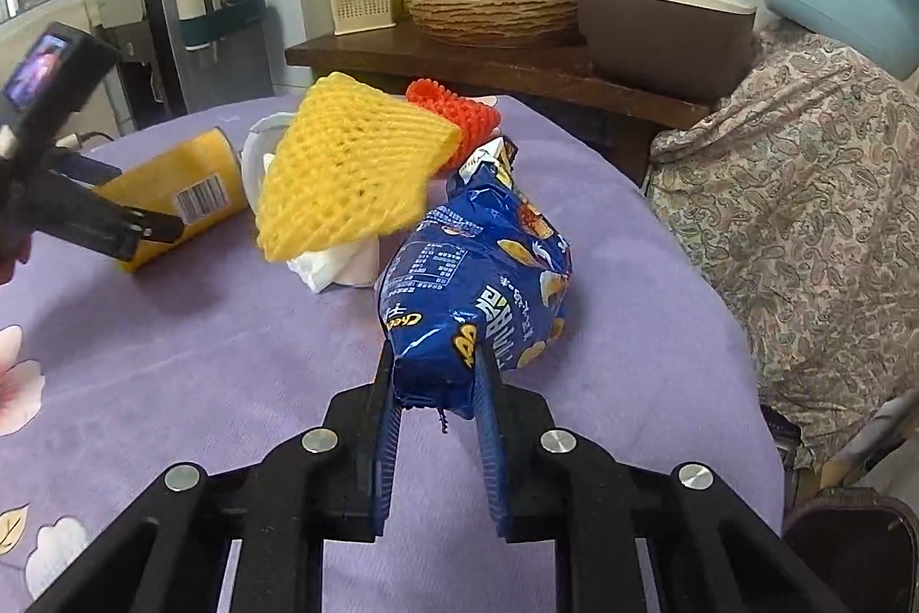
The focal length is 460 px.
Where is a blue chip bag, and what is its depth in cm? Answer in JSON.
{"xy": [480, 279], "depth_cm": 12.9}
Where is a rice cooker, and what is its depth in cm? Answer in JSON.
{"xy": [658, 4], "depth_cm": 41.7}
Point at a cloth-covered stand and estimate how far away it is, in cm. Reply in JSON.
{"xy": [807, 219], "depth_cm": 44.0}
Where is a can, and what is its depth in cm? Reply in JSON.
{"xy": [191, 197], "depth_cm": 27.7}
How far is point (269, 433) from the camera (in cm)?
18.3
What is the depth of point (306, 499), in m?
0.063
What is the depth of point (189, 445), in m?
0.176
